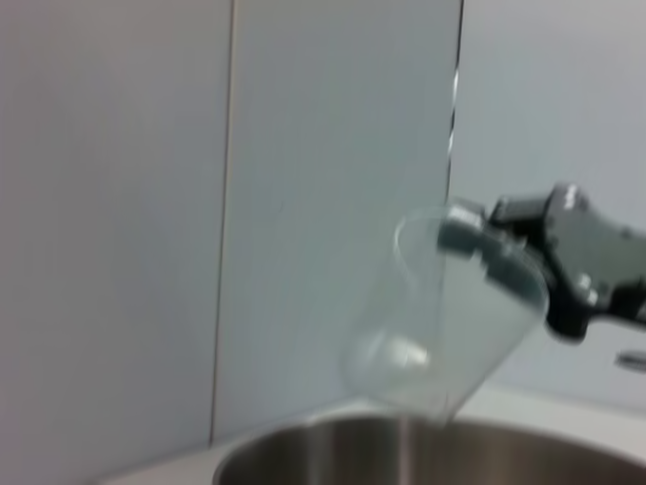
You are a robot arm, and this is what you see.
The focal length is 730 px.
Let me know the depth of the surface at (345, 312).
77.8 centimetres
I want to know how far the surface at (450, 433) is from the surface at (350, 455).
6.0 centimetres
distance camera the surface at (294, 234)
70.0 centimetres
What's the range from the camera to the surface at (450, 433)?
42.1 centimetres
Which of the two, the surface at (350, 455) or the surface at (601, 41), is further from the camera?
The surface at (601, 41)
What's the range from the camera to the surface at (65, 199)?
50.0 centimetres
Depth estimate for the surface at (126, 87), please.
53.3 centimetres
